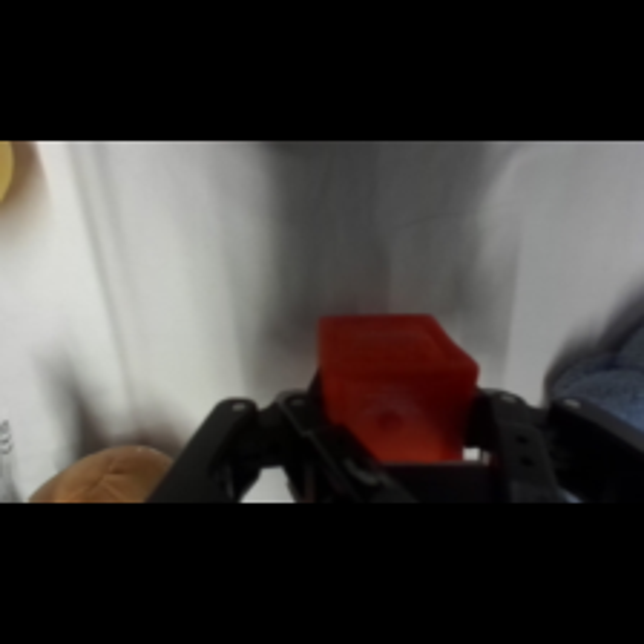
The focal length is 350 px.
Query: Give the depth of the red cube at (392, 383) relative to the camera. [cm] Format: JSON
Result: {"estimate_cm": 11.8}
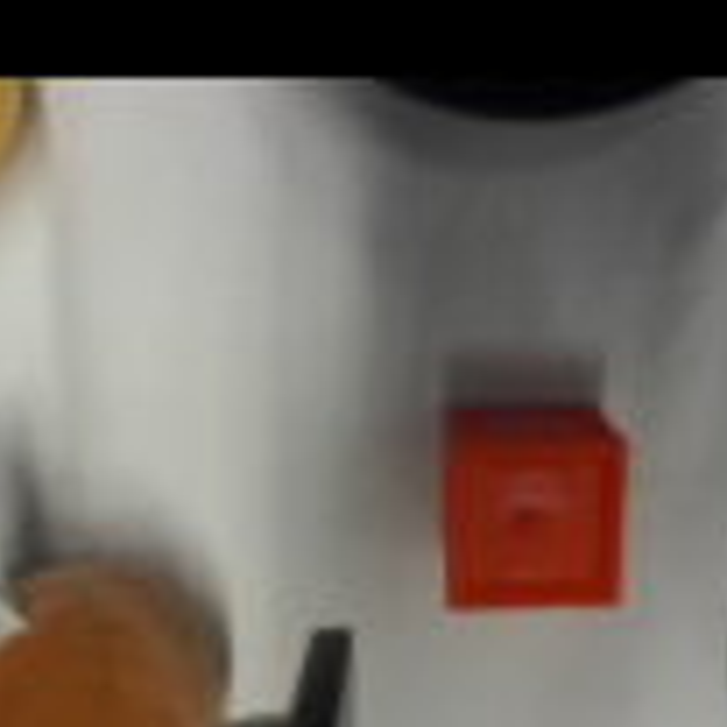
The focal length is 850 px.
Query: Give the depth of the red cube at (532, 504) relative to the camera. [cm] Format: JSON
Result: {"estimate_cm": 26.5}
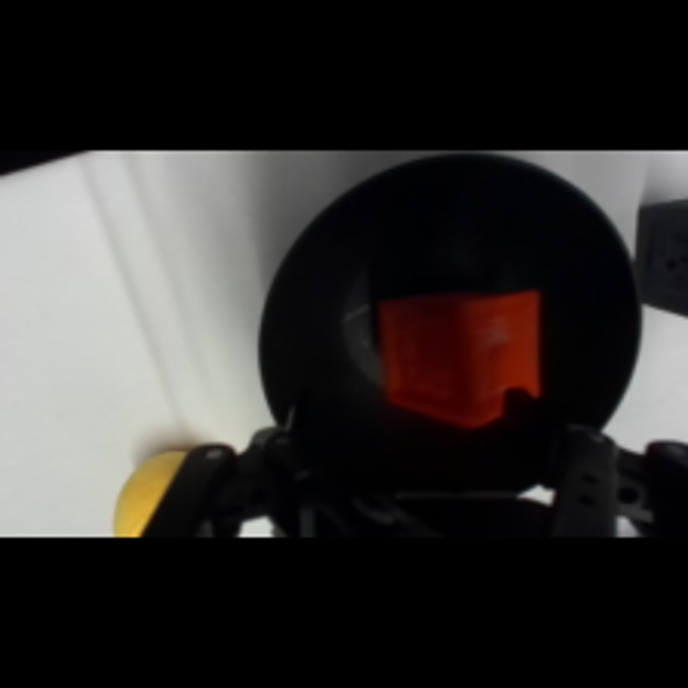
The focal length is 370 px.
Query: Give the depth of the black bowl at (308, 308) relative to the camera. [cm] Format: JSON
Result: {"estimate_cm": 20.5}
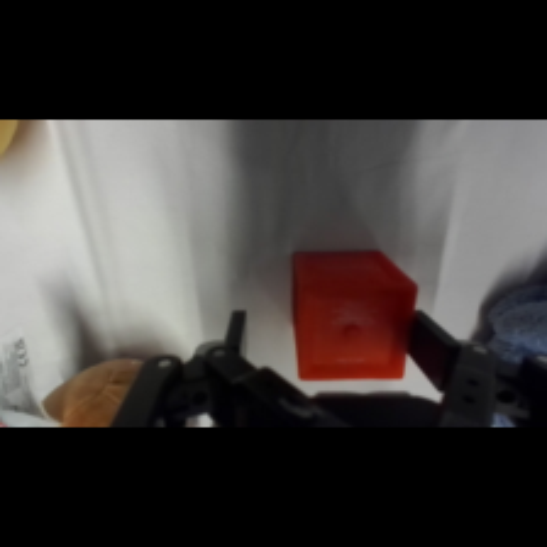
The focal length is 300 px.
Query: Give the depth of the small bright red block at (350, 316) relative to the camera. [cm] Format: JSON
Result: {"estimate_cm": 14.5}
